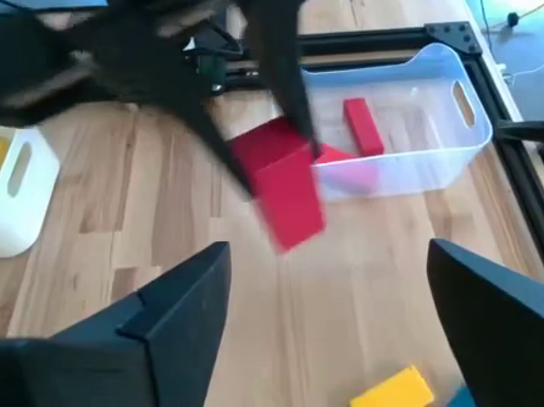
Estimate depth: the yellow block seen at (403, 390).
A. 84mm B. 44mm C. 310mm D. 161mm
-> C
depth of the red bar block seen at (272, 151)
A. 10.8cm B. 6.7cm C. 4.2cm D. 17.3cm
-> D
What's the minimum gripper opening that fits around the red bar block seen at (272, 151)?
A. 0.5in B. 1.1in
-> B
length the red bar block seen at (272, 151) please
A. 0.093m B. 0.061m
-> B
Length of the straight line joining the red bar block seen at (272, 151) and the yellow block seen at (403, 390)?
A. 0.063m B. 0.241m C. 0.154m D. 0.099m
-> B
